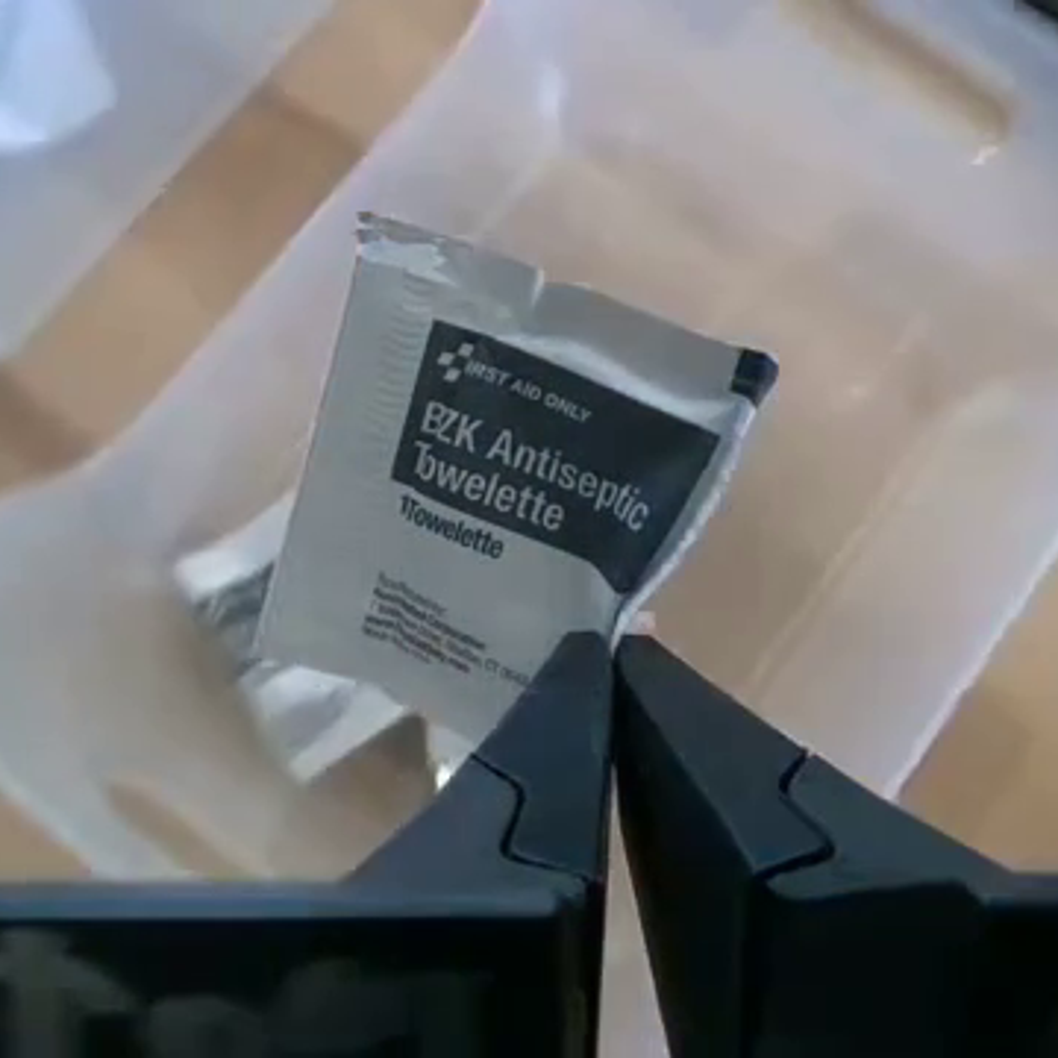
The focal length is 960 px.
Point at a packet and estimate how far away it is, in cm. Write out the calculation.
Pixel: (533, 421)
Opposite edges: (414, 708), (573, 287)
Size in pixels = √((573 - 414)² + (708 - 287)²) = 450 px
True size ≈ 5.4 cm
Distance = focal length × true size / size in pixels = 960 × 5.4 / 450 = 11.5 cm
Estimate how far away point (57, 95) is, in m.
0.236
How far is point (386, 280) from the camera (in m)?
0.108
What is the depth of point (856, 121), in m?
0.242
